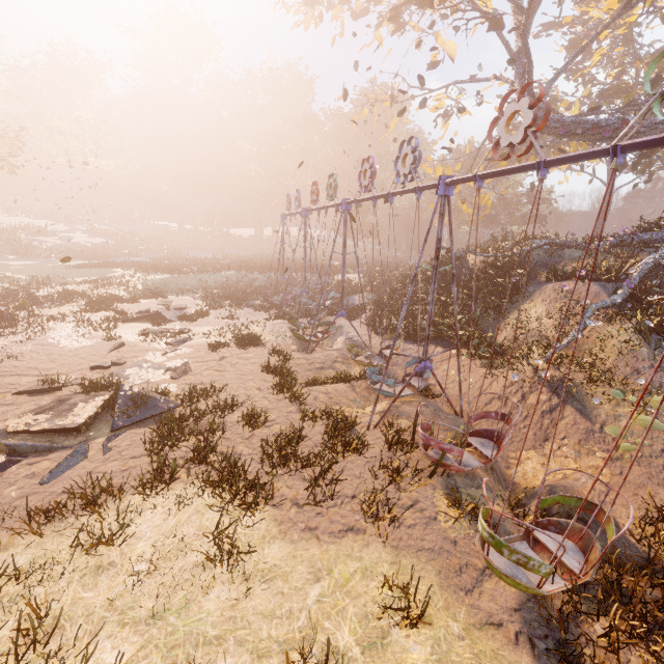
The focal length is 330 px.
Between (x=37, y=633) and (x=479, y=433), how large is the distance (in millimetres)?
8335

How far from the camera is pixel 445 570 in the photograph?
523 centimetres

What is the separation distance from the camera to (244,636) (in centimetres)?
419

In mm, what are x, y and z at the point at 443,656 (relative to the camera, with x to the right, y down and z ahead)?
(1352, 3929, 4023)

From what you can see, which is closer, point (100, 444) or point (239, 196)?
point (100, 444)

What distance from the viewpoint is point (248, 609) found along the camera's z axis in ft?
14.7

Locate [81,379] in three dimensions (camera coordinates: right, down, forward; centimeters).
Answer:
(-775, 146, 1027)

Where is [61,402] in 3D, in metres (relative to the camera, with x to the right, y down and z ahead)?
(-7.69, 1.99, 9.45)

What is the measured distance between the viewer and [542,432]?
9523mm

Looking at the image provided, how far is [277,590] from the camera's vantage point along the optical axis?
15.5 ft

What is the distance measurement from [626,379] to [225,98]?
76675 millimetres

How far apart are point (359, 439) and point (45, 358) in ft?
40.4

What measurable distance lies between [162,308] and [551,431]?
19.7 m

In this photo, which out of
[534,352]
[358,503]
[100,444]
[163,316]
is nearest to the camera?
[358,503]

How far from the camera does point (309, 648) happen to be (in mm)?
4086

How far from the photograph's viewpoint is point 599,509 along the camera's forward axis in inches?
212

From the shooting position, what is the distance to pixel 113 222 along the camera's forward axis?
64.1 m

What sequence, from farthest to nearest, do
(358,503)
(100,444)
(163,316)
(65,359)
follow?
(163,316) → (65,359) → (100,444) → (358,503)

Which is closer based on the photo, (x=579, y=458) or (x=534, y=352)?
(x=579, y=458)

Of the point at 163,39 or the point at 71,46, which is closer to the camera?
the point at 71,46

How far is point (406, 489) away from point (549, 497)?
8.01ft

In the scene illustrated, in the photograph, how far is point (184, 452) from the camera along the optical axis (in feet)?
24.9

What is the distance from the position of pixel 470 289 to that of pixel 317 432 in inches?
464
